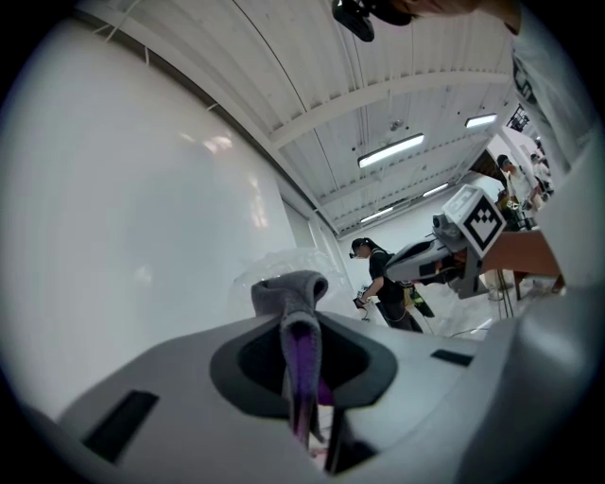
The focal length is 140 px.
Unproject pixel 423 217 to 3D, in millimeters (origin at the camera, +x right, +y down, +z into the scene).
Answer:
(4132, -836, 4040)

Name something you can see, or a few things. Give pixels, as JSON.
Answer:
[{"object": "bottle", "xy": [269, 269]}, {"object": "cloth", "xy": [295, 317]}]

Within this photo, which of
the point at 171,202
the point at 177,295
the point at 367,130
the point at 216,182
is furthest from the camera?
the point at 367,130

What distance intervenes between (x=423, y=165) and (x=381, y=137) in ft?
6.65

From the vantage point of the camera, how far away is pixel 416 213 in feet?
13.73

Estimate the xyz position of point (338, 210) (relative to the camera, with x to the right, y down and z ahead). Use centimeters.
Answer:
(101.4, -89.5, 389.5)

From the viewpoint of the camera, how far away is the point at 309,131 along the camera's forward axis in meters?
1.55

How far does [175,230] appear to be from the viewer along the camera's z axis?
1.273ft

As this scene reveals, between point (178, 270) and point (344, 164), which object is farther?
point (344, 164)

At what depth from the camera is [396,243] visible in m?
4.39

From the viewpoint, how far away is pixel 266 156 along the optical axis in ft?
5.26

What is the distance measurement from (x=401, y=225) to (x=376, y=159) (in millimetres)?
3538

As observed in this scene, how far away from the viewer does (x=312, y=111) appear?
1.26 m

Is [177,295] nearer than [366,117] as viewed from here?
Yes

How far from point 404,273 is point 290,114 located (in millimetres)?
1861

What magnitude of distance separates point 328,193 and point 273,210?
7.047ft

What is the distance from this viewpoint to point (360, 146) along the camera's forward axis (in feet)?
6.43

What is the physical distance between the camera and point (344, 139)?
178.6 cm
